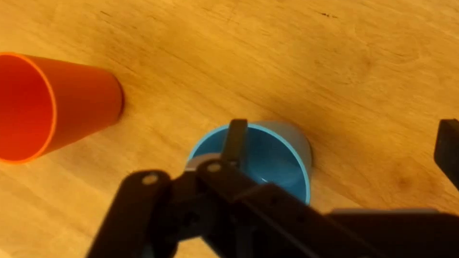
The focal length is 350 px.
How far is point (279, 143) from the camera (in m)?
0.28
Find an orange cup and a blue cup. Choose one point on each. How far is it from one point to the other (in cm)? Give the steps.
Orange cup: pixel (29, 94), depth ≈ 29.8 cm
Blue cup: pixel (277, 162), depth ≈ 28.7 cm
Difference across the image ≈ 21.7 cm
Depth difference = 29.8 - 28.7 = 1.1 cm
Straight-line distance = √(difference across the image² + depth difference²) = √(21.7² + 1.1²) = 21.7 cm
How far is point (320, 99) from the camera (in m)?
0.28
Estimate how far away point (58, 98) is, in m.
0.24
